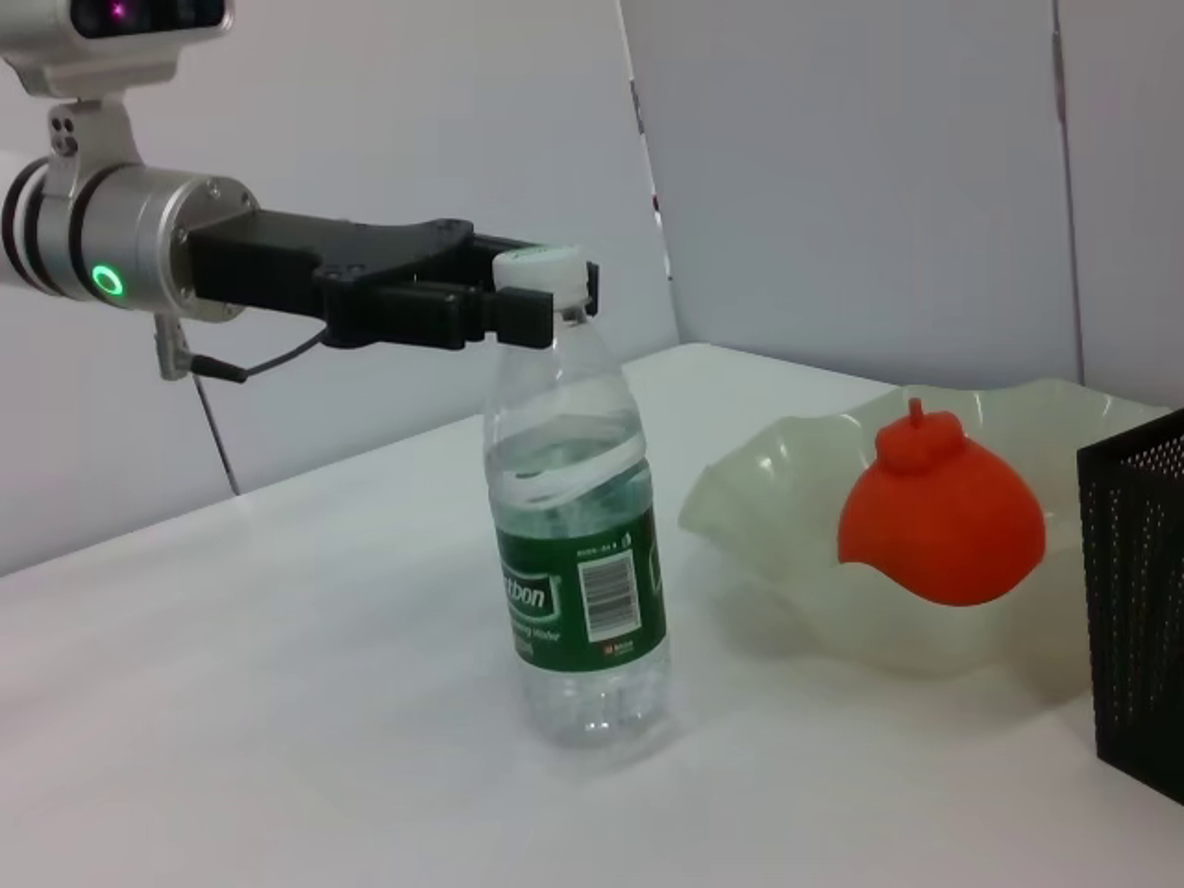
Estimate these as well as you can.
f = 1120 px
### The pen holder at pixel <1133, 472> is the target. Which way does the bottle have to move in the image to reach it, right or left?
Right

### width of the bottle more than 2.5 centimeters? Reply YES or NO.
YES

